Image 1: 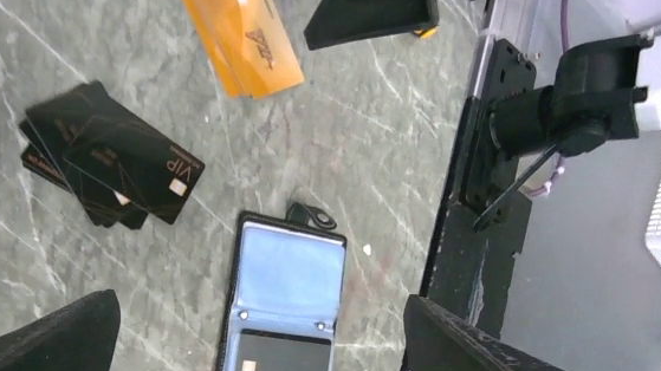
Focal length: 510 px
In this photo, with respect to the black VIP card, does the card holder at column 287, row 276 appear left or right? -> right
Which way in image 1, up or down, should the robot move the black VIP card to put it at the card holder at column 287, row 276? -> down
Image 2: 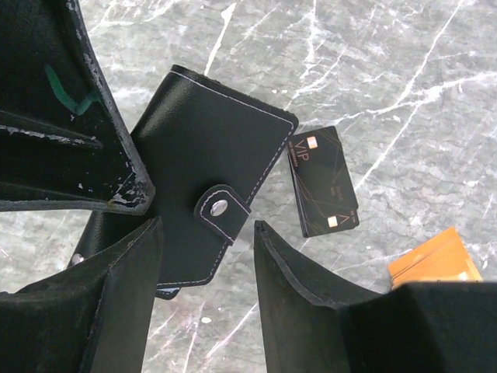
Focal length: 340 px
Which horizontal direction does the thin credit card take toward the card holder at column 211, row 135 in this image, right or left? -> left
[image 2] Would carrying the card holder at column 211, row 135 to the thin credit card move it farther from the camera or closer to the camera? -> farther
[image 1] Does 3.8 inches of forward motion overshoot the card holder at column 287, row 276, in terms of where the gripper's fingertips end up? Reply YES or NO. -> NO.
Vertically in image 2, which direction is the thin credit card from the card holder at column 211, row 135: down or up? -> down
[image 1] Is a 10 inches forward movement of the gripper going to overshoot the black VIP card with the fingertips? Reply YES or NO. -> YES.
